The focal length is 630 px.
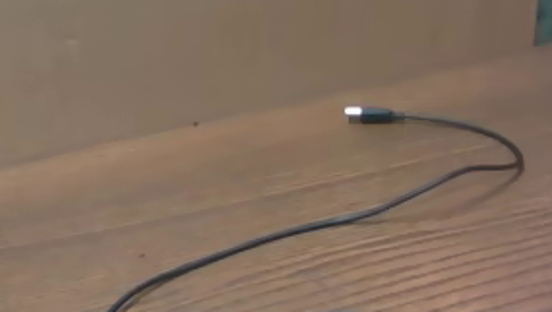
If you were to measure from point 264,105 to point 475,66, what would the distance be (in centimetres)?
21.5

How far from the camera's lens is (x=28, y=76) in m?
0.571

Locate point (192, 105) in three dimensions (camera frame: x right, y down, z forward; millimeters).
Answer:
(-85, -51, 636)

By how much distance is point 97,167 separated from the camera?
22.51 inches

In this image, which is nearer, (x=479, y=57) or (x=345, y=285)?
(x=345, y=285)

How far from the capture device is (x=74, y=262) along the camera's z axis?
440mm

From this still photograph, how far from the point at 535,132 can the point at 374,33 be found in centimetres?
18.7

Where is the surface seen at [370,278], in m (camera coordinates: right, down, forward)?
(0.055, 0.074, 0.405)

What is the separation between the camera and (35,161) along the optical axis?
0.600 meters

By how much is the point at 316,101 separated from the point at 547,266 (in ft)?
0.976

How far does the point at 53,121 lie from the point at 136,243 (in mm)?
207

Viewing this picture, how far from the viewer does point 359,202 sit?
0.483 metres

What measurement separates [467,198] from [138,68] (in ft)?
1.033

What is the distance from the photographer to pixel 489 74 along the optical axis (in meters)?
0.671

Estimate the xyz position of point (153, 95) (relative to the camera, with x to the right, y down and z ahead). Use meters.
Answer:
(-0.122, -0.060, 0.620)

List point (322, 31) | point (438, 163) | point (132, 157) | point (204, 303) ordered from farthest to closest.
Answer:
point (322, 31)
point (132, 157)
point (438, 163)
point (204, 303)

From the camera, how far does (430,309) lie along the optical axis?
378 mm

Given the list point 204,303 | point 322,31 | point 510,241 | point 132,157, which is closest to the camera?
point 204,303

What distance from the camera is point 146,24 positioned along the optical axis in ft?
1.933

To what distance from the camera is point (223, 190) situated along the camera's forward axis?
0.515 metres

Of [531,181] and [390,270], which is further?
[531,181]

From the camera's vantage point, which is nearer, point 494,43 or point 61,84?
point 61,84

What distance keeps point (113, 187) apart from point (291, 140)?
0.542 ft
